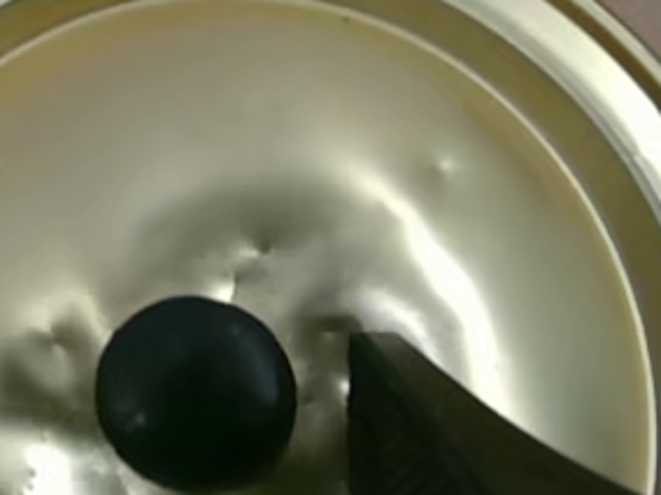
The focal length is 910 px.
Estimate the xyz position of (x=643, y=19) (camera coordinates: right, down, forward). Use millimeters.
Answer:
(74, -55, 222)

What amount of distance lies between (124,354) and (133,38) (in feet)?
0.19

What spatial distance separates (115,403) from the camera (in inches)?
4.30

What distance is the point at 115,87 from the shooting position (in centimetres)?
14.2

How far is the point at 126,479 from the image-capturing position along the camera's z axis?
13.0 cm

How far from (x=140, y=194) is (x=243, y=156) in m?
0.02

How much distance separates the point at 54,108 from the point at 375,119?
0.05m

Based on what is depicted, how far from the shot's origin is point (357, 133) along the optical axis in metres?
0.14

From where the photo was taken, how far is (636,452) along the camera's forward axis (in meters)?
0.14

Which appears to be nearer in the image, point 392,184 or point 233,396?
point 233,396

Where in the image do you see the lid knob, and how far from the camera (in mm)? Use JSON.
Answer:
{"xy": [196, 393], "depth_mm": 109}

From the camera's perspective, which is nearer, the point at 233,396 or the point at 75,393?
the point at 233,396

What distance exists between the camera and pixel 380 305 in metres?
0.14

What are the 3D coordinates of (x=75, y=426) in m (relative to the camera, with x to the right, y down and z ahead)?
(-0.037, 0.026, 0.131)

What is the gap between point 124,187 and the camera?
5.44 inches

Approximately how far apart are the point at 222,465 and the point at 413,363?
2.6 centimetres

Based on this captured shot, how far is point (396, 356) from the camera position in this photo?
0.12 m
